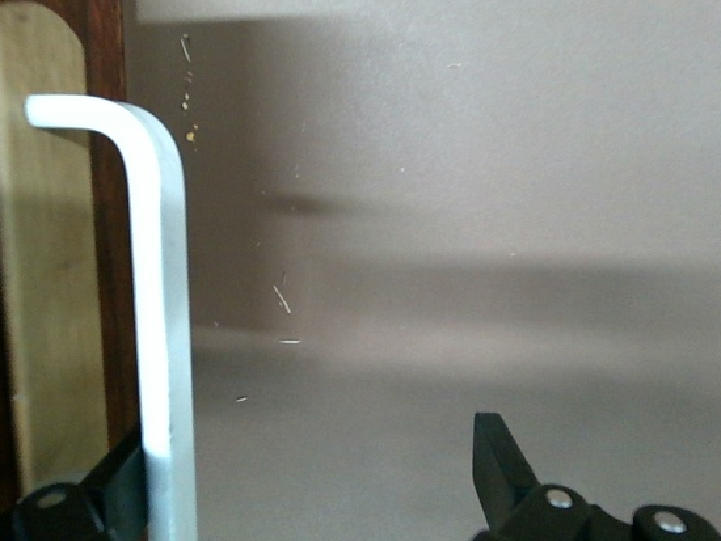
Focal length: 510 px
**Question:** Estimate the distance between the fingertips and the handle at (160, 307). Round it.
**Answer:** 7 cm.

